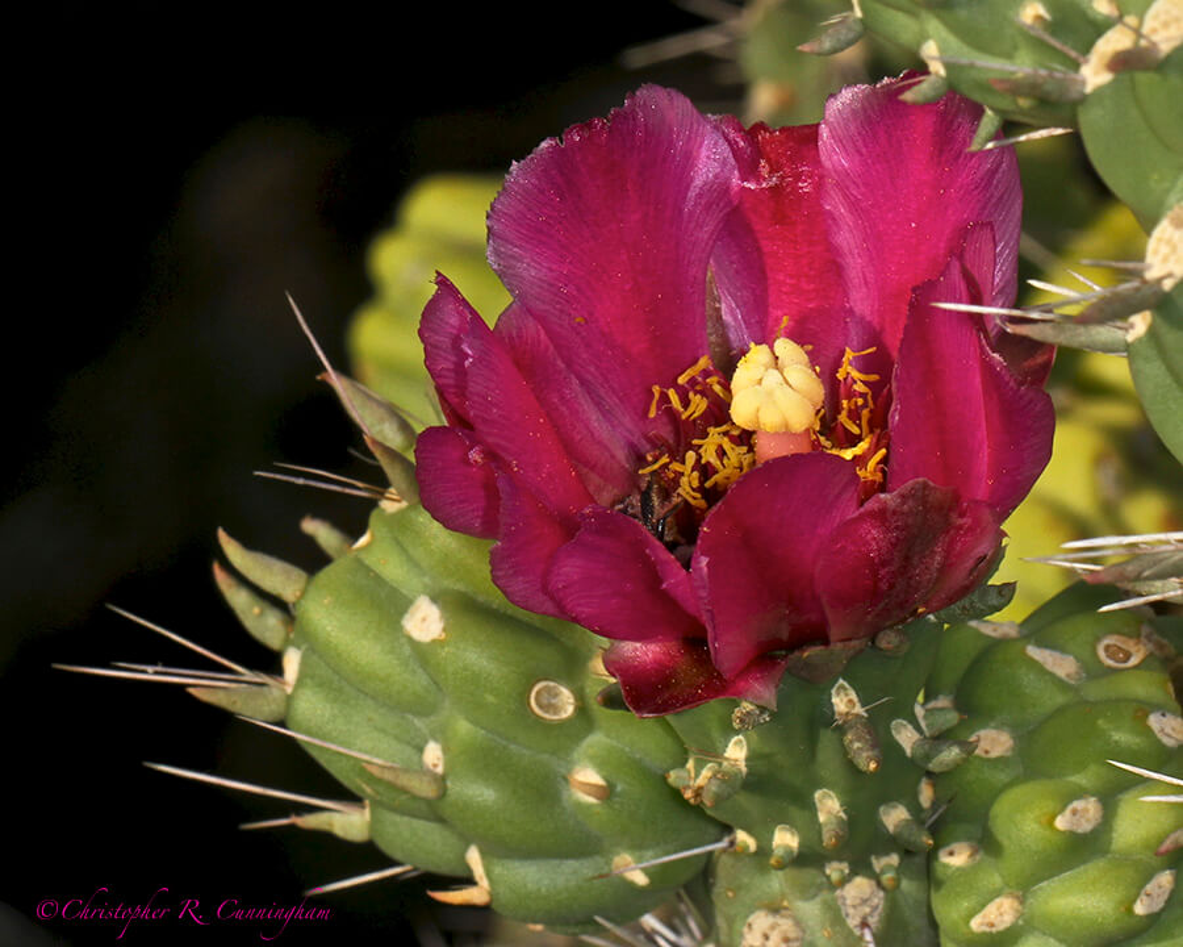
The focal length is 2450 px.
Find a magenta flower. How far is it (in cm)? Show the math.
Pixel: (738, 386)
Edges: (496, 570), (1016, 180)
Apparent size = √((1016 − 496)² + (570 − 180)²) = 650 px
Actual size ≈ 6.3 cm
Depth = focal length × actual size / apparent size = 2450 × 6.3 / 650 = 23.7 cm
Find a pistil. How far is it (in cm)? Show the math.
Pixel: (777, 399)
Edges: (773, 343), (782, 455)
Apparent size = √((782 − 773)² + (455 − 343)²) = 112 px
Actual size ≈ 1.1 cm
Depth = focal length × actual size / apparent size = 2450 × 1.1 / 112 = 24.1 cm
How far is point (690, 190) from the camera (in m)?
0.24
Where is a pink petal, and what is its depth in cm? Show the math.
Pixel: (618, 241)
Edges: (597, 388), (642, 88)
Apparent size = √((642 − 597)² + (388 − 88)²) = 303 px
Actual size ≈ 3.0 cm
Depth = focal length × actual size / apparent size = 2450 × 3.0 / 303 = 24.3 cm
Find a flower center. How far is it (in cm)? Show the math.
Pixel: (752, 433)
Edges: (615, 507), (878, 378)
Apparent size = √((878 − 615)² + (507 − 378)²) = 293 px
Actual size ≈ 3.0 cm
Depth = focal length × actual size / apparent size = 2450 × 3.0 / 293 = 25.1 cm
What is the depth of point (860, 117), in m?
0.24
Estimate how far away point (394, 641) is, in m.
0.26
